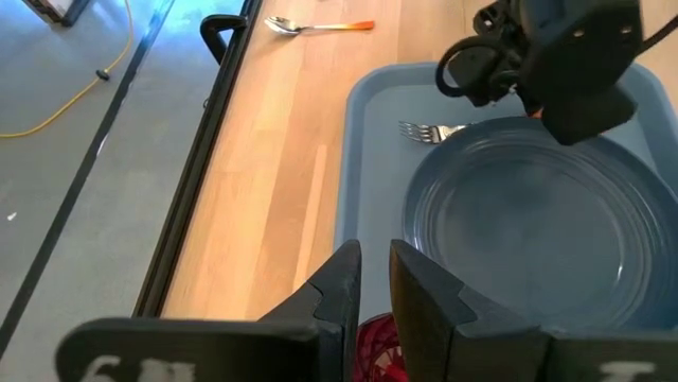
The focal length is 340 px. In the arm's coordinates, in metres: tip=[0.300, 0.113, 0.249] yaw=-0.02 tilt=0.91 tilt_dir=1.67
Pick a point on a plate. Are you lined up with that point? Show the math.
Plate: at (540, 216)
Spot straight below the gripper: (397, 355)
Gap right in the picture ≈ 0.163 m
Gap up in the picture ≈ 0.129 m
Picture right, in the arm's axes = (cos(yaw), sin(yaw)) = (cos(-0.02), sin(-0.02)) = (1.000, -0.020)
Picture up, in the arm's axes = (-sin(yaw), cos(yaw)) = (0.020, 1.000)
Move = gap right · picture right + gap up · picture up = 0.163 · (1.000, -0.020) + 0.129 · (0.020, 1.000) = (0.166, 0.126) m
New position = tip + move = (0.300, 0.113) + (0.166, 0.126) = (0.466, 0.239) m
Distance to move = √(0.166² + 0.126²) = 0.208 m
Lined up (within 0.02 m)? 0.208 ≥ 0.02, so no
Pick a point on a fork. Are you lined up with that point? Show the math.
Fork: at (431, 134)
Spot straight below the gripper: (397, 355)
Gap right in the picture ≈ 0.065 m
Gap up in the picture ≈ 0.249 m
Picture right, in the arm's axes = (cos(yaw), sin(yaw)) = (cos(-0.02), sin(-0.02)) = (1.000, -0.020)
Picture up, in the arm's axes = (-sin(yaw), cos(yaw)) = (0.020, 1.000)
Move = gap right · picture right + gap up · picture up = 0.065 · (1.000, -0.020) + 0.249 · (0.020, 1.000) = (0.070, 0.248) m
New position = tip + move = (0.300, 0.113) + (0.070, 0.248) = (0.370, 0.361) m
Distance to move = √(0.070² + 0.248²) = 0.258 m
Lined up (within 0.02 m)? 0.258 ≥ 0.02, so no
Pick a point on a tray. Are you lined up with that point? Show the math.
Tray: at (394, 96)
Spot straight below the gripper: (397, 355)
Gap right in the picture ≈ 0.025 m
Gap up in the picture ≈ 0.319 m
Picture right, in the arm's axes = (cos(yaw), sin(yaw)) = (cos(-0.02), sin(-0.02)) = (1.000, -0.020)
Picture up, in the arm's axes = (-sin(yaw), cos(yaw)) = (0.020, 1.000)
Move = gap right · picture right + gap up · picture up = 0.025 · (1.000, -0.020) + 0.319 · (0.020, 1.000) = (0.031, 0.319) m
New position = tip + move = (0.300, 0.113) + (0.031, 0.319) = (0.331, 0.432) m
Distance to move = √(0.031² + 0.319²) = 0.321 m
Lined up (within 0.02 m)? 0.321 ≥ 0.02, so no
